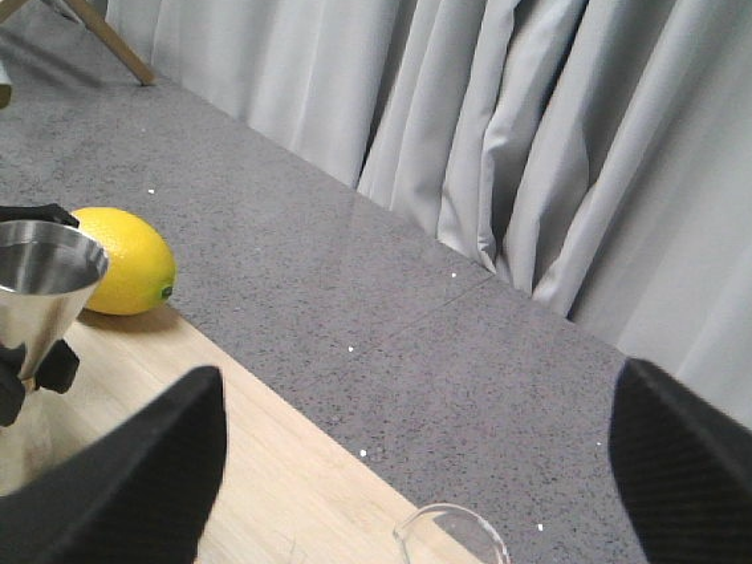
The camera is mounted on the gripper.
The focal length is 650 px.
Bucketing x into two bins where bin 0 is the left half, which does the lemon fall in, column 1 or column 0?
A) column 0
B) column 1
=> A
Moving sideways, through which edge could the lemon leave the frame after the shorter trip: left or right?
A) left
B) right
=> A
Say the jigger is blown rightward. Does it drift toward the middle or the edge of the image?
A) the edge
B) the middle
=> B
